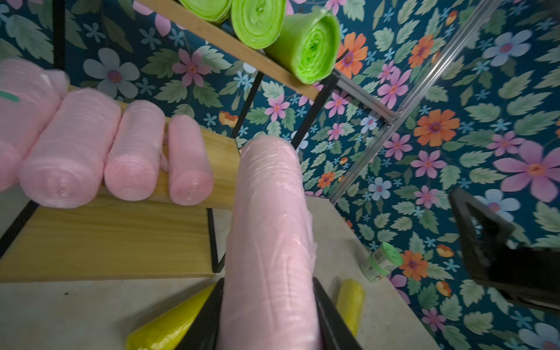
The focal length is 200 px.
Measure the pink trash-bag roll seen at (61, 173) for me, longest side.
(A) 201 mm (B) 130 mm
(B)
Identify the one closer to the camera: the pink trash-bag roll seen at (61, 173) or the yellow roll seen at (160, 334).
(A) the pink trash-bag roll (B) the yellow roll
(A)
